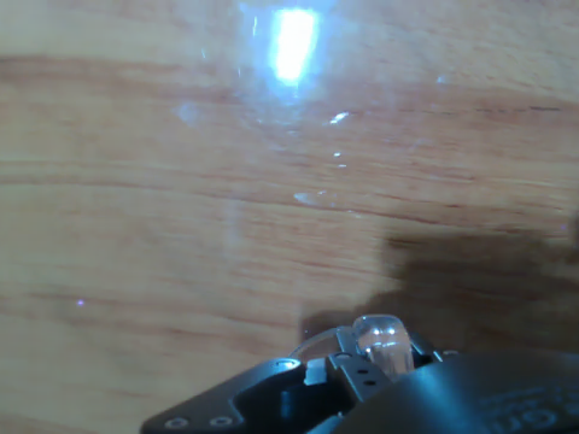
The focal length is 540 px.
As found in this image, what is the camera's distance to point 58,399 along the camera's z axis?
14.86 inches

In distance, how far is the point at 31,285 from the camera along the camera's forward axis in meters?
0.366

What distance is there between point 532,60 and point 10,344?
1.248 feet

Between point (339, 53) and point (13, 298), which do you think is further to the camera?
point (13, 298)

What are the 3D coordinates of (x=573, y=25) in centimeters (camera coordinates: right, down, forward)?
(16.2, -10.9, 31.4)

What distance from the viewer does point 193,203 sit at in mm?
349

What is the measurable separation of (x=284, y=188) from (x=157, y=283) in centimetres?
10.5

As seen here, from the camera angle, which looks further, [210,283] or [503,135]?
[210,283]

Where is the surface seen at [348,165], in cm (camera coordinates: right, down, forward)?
(3.6, -3.2, 33.7)

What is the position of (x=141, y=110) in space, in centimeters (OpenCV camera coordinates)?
(-9.3, -6.7, 34.2)

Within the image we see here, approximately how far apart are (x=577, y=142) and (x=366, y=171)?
12.4cm

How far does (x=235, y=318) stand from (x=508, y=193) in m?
0.188

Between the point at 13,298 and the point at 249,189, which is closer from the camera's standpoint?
the point at 249,189

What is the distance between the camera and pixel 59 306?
367 millimetres

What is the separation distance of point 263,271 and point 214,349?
0.207 feet

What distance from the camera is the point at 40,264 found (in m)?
0.363

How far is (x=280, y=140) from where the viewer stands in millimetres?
338

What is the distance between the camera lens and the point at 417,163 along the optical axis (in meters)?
0.334

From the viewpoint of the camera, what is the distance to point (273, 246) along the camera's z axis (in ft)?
1.146

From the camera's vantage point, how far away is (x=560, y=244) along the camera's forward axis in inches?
13.16

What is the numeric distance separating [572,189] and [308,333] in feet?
0.604
